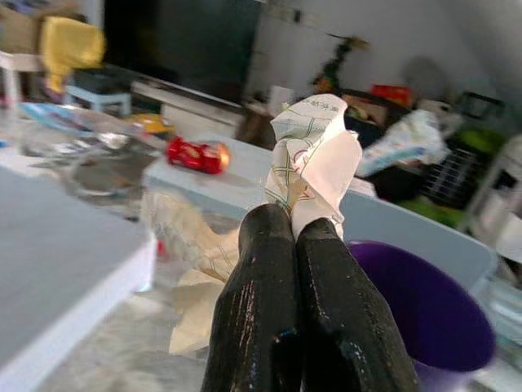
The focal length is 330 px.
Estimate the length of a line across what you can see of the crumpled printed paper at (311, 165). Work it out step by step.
Real size ≈ 3.1 cm
Edges: (272, 162), (355, 170)
Apparent size = √((355 - 272)² + (170 - 162)²) = 83 px
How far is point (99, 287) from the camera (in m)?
0.25
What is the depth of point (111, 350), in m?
0.96
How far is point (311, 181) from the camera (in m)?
0.10
